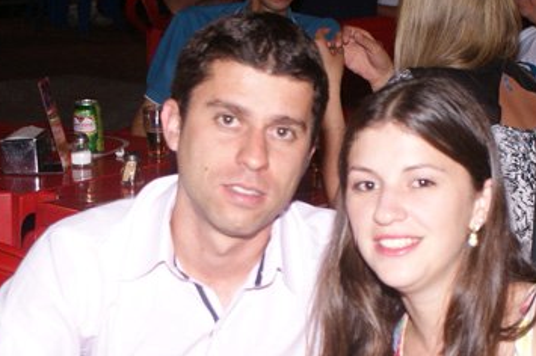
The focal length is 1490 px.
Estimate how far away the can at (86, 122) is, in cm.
345.0
